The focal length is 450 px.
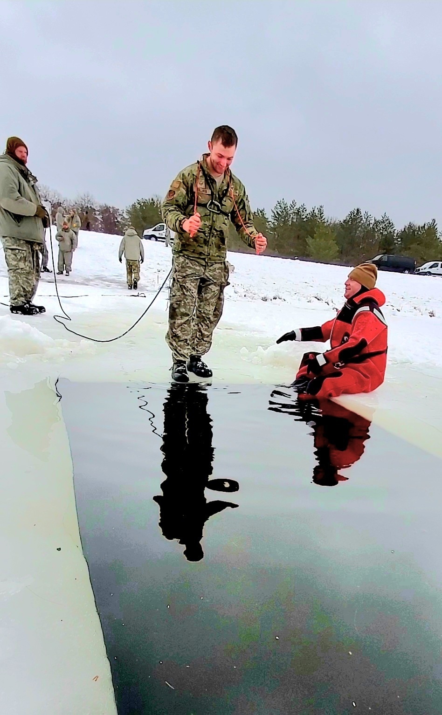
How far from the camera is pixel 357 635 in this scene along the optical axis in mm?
1145

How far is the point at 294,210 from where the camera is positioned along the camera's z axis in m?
39.3

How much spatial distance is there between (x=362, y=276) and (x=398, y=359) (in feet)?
4.83

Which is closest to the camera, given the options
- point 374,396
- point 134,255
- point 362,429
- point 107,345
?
point 362,429

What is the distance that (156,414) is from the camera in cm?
272

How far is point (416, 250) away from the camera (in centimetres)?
3703

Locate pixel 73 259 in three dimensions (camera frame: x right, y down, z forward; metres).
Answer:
(-5.03, -3.35, 15.49)

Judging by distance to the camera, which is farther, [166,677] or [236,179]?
[236,179]

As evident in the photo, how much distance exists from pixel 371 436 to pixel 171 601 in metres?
1.73

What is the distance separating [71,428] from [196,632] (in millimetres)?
1479

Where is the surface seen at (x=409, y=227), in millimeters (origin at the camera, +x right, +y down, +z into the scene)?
(15799, -10905, 38156)

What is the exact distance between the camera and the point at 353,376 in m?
3.40

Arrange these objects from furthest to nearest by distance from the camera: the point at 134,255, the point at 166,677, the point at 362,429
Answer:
the point at 134,255
the point at 362,429
the point at 166,677

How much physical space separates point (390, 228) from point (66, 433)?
41.0 metres

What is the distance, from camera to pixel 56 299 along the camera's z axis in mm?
7113

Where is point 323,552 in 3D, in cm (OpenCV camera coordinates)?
(33, 62, 145)

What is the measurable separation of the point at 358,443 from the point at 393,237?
39750mm

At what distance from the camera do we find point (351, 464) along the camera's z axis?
217 centimetres

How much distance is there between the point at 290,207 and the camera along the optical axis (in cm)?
3947

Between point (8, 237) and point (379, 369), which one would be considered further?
point (8, 237)

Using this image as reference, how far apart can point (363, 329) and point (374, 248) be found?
37923 mm

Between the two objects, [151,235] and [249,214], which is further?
[151,235]

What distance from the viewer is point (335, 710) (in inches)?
37.7
